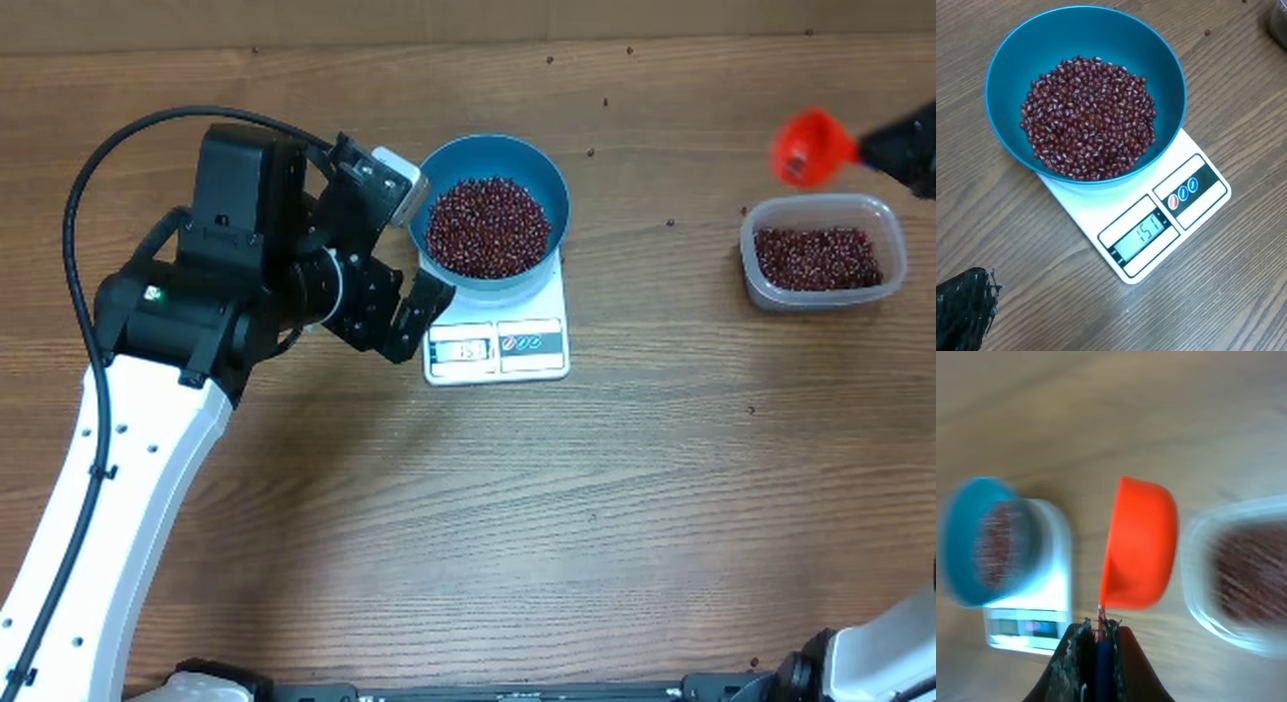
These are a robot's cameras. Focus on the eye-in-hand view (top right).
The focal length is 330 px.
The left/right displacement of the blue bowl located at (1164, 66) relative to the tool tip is 1.3 cm to the right.
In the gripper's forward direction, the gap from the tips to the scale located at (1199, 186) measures 23.6 cm.
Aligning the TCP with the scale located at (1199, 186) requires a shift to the right.
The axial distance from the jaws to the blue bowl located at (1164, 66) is 24.6 cm.
